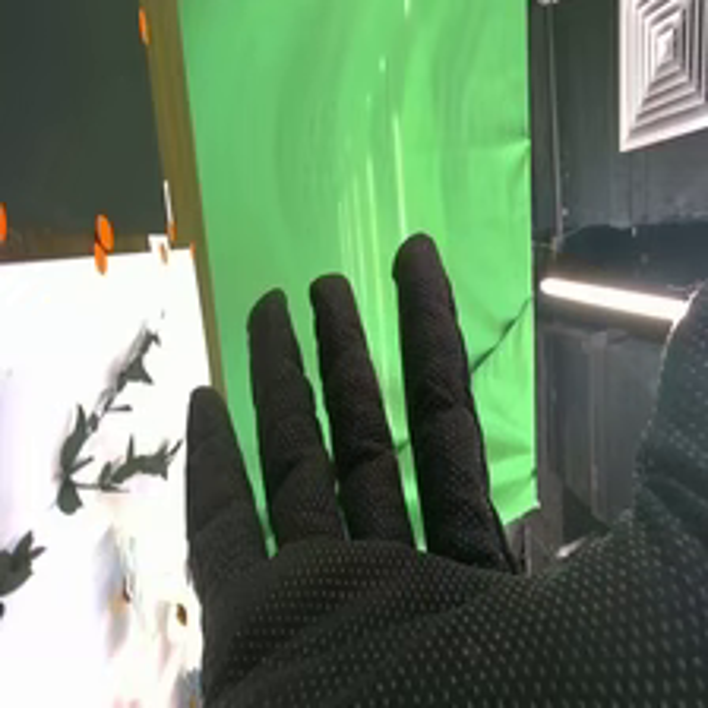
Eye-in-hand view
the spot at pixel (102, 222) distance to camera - 24.1 cm
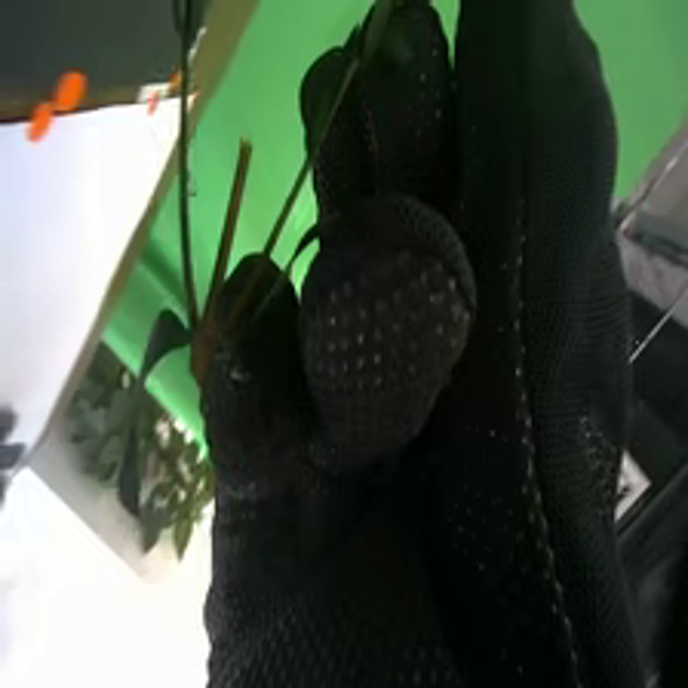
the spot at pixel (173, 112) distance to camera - 24.2 cm
